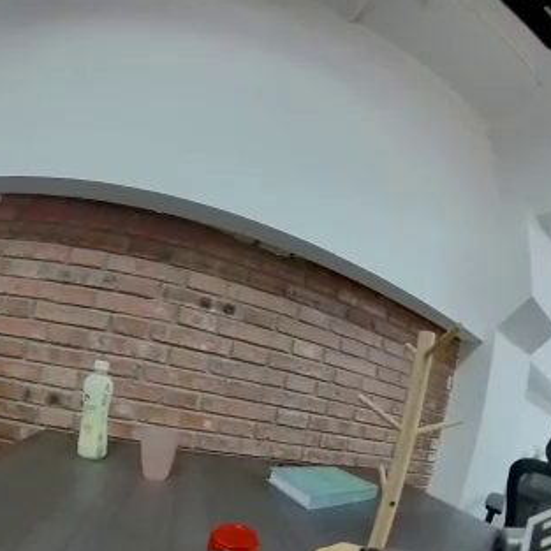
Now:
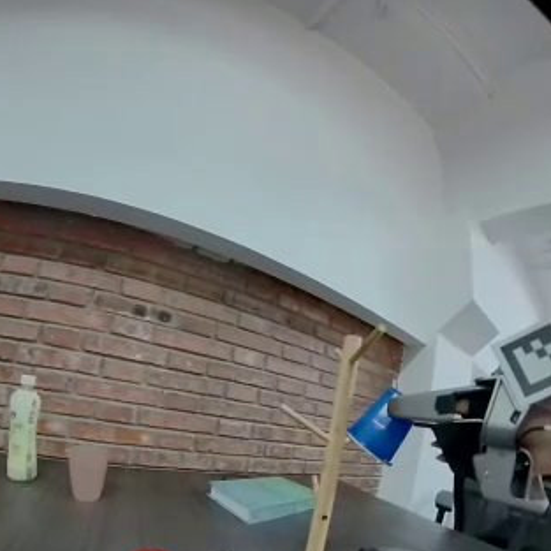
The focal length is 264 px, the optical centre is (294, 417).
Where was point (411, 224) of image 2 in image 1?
[468, 217]
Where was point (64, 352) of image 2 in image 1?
[133, 341]
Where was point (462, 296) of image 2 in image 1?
[521, 292]
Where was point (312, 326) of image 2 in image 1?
[370, 320]
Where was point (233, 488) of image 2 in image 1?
[292, 475]
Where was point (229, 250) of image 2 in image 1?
[290, 245]
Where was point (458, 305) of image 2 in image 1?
[517, 301]
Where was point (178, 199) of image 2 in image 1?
[242, 196]
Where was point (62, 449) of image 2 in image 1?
[128, 431]
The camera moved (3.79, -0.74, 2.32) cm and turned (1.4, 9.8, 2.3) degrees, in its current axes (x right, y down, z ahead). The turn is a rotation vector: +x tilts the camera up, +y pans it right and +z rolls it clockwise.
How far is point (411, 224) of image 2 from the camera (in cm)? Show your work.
Same point in image 1: (468, 217)
Lens distortion: too large to triangulate
Depth by eye ≈ 102.8 cm
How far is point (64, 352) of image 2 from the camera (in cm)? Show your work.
Same point in image 1: (133, 341)
Lens distortion: too large to triangulate
Depth by eye ≈ 56.7 cm
